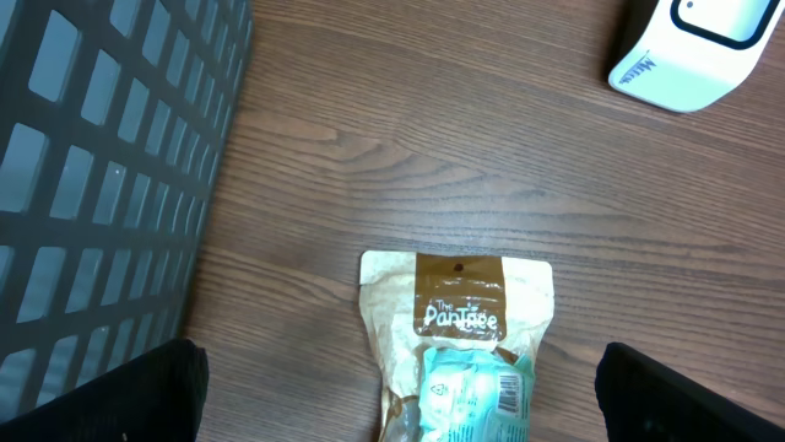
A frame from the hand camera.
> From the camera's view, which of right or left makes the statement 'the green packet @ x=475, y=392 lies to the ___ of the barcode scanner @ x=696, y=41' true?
Left.
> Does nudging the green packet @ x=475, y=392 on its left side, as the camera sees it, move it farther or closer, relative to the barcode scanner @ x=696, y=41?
Closer.
